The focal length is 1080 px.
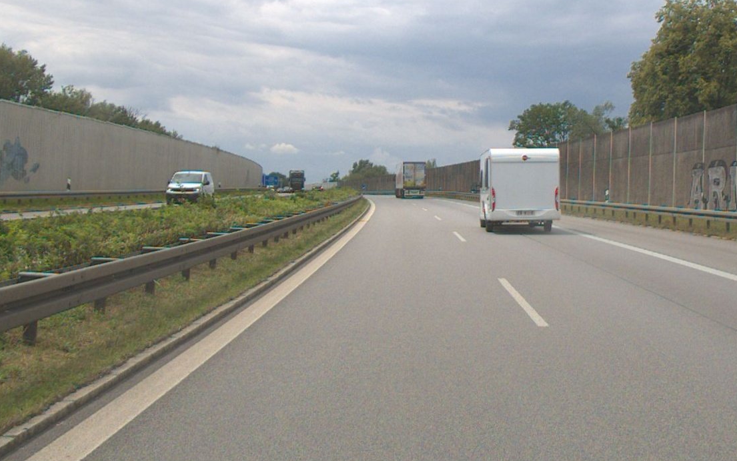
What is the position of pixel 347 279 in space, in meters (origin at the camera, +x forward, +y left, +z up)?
(17.96, 0.33, -0.76)

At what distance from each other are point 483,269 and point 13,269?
35.6 ft

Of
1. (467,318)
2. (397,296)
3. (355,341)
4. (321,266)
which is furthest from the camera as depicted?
(321,266)

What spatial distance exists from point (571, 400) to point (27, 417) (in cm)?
361

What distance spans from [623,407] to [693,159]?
36742 mm

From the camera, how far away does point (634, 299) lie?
14.3 metres

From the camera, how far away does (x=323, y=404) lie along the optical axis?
306 inches

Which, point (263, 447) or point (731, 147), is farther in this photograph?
point (731, 147)

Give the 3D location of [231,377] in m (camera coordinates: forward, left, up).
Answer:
(8.80, 1.09, -1.12)

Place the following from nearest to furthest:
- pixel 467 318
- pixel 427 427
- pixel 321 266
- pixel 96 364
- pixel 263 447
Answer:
pixel 263 447 < pixel 427 427 < pixel 96 364 < pixel 467 318 < pixel 321 266

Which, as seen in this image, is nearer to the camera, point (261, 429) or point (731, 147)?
point (261, 429)

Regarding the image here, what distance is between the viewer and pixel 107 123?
64.9 m

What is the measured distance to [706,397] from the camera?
25.2ft

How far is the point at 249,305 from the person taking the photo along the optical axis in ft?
46.0

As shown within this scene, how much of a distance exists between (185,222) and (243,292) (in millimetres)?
3017

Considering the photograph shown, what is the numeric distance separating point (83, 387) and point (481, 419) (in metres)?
2.92

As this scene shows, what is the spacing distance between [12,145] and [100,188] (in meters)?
14.0

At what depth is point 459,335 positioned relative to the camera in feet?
36.7

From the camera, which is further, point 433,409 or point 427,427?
point 433,409

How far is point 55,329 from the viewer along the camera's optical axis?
32.4 feet

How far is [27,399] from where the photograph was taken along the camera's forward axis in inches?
287

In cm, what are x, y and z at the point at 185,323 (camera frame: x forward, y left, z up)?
(1119, 185, -89)

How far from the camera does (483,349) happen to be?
33.1 ft
